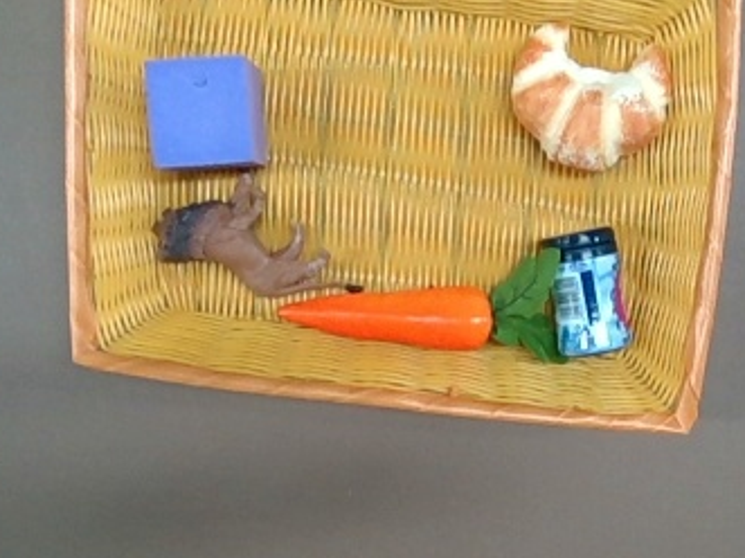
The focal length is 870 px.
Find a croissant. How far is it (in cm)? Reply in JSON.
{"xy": [593, 115], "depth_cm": 53.1}
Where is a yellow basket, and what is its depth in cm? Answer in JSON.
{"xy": [383, 21], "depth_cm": 56.6}
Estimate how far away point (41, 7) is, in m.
0.57
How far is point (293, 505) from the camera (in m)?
0.62
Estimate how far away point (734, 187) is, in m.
0.59
